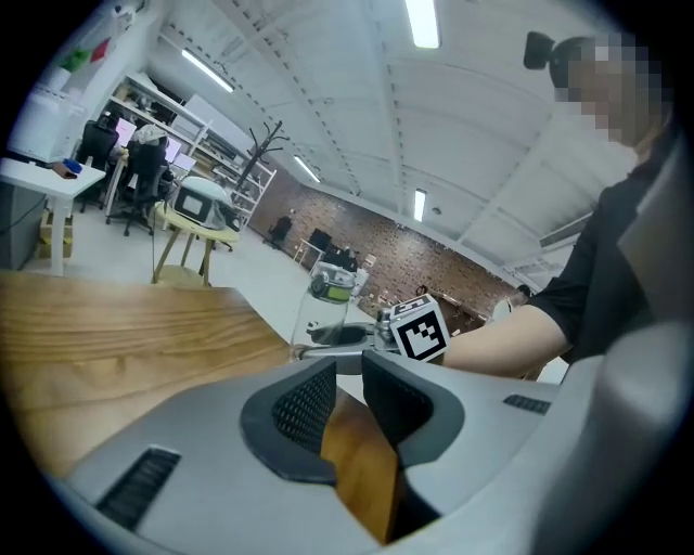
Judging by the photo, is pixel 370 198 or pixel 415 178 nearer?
pixel 415 178

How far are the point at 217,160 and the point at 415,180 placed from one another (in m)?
3.925

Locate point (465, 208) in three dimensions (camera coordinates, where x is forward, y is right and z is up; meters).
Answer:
(2.601, 2.233, 1.280)

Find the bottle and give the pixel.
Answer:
[329,298]

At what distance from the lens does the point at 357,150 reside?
2.744 meters

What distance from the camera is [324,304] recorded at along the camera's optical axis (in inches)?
8.66

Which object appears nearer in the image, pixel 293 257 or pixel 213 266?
pixel 213 266

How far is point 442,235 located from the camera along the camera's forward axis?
384.0 cm

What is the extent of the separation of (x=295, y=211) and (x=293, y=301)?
3.686m

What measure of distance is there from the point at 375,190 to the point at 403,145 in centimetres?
197.8

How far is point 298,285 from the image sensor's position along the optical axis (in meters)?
3.148

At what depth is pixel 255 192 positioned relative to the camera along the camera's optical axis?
3.590 m

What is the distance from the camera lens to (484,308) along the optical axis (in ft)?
11.087

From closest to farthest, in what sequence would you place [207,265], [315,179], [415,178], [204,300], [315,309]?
1. [315,309]
2. [204,300]
3. [207,265]
4. [415,178]
5. [315,179]

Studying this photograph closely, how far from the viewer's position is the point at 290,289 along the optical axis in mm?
2729

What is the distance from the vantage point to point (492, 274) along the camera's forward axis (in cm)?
340.0

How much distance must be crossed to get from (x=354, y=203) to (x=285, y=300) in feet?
11.628

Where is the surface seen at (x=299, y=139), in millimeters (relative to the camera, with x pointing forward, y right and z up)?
(3148, -1155, 3256)
